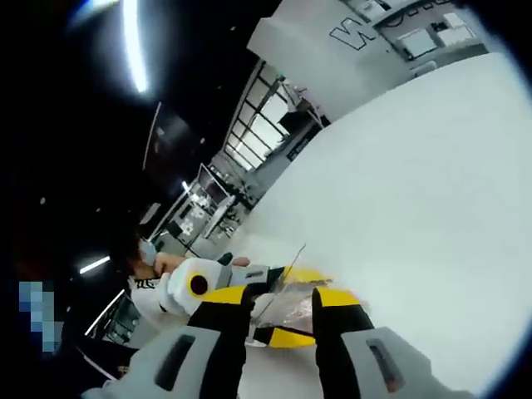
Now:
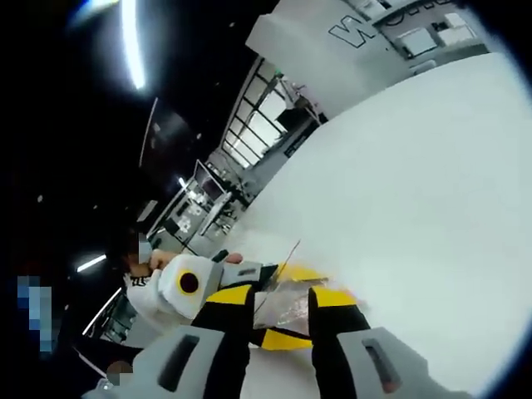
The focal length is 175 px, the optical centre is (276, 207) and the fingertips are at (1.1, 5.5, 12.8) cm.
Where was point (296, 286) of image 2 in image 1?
[302, 287]
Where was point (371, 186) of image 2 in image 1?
[373, 190]
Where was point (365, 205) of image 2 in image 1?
[366, 209]
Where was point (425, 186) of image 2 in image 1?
[424, 189]
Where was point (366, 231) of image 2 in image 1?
[368, 234]
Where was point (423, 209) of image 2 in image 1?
[422, 212]
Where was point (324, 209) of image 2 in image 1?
[327, 213]
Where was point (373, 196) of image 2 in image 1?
[374, 199]
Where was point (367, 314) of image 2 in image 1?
[370, 314]
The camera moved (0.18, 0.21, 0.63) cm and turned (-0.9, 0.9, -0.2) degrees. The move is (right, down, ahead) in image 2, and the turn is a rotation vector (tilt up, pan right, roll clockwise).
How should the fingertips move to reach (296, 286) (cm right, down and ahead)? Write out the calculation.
Same point in image 1: (302, 287)
Lens distortion: small
Corrected for the turn = (302, 287) rotated by (0.9, -0.9, 0.2) degrees = (299, 284)
Shift in x = 299 - 296 = 3 px, too small to triangulate
Depth ~ 13.4 cm
Right of the camera ~ 1.7 cm
Down from the camera ~ 6.5 cm
Offset = (right, down, depth) - fingertips = (1.7, 6.5, 13.4) - (1.1, 5.5, 12.8) = (0.6, 1.0, 0.6) cm
Would the fingertips close on that exact spot? maybe
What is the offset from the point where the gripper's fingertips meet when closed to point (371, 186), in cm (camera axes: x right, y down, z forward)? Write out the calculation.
Same point in image 1: (373, 190)
Lens distortion: too large to triangulate
Depth ~ 28.2 cm
Right of the camera ~ 17.3 cm
Down from the camera ~ -3.7 cm
Offset = (right, down, depth) - fingertips = (17.3, -3.7, 28.2) - (1.1, 5.5, 12.8) = (16.2, -9.2, 15.4) cm
Would the fingertips close on that exact spot? no
